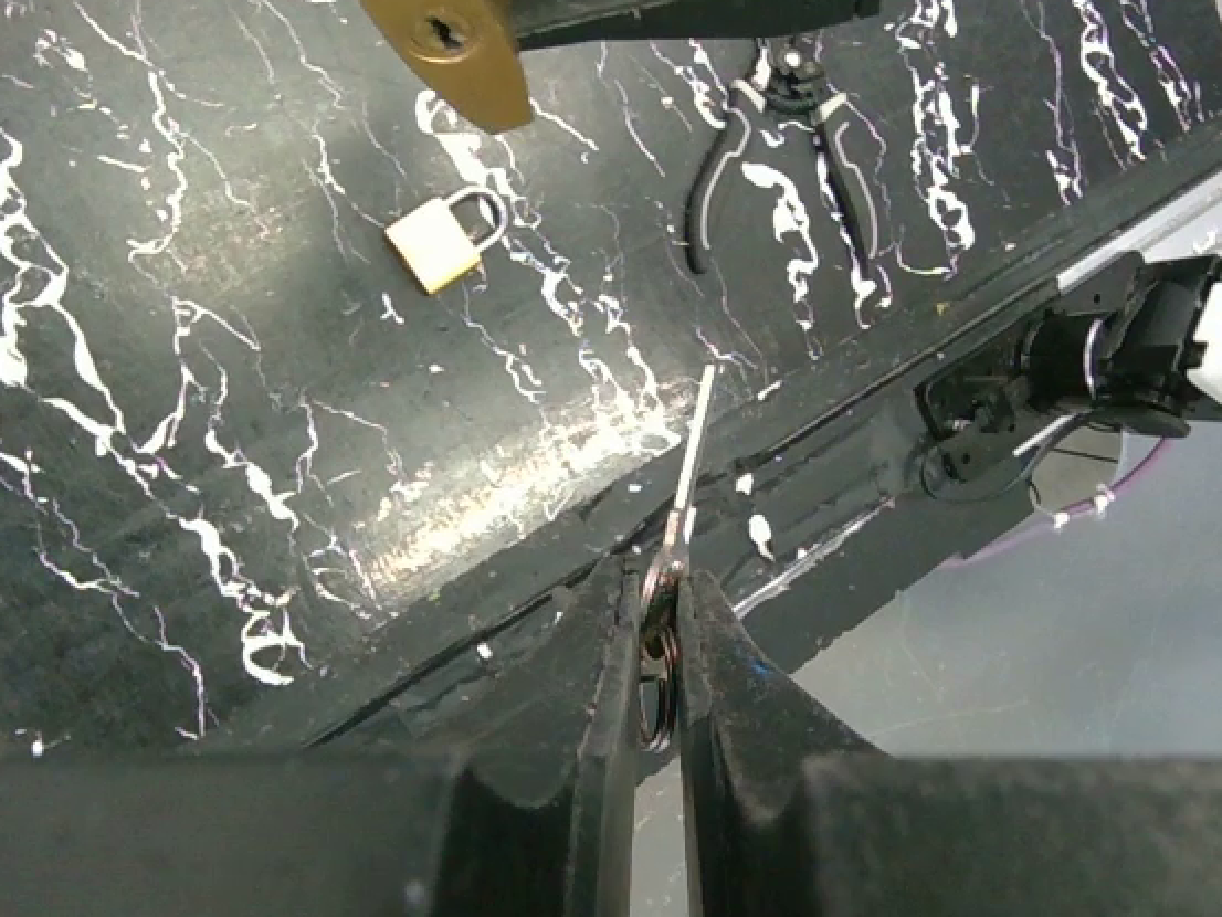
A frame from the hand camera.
Does the width of the padlock exceed 2.2 cm? Reply YES or NO.
YES.
What's the end-to-end length of the padlock? Report lengths in centimetres. Reply in plain English.
Probably 5.8 cm.
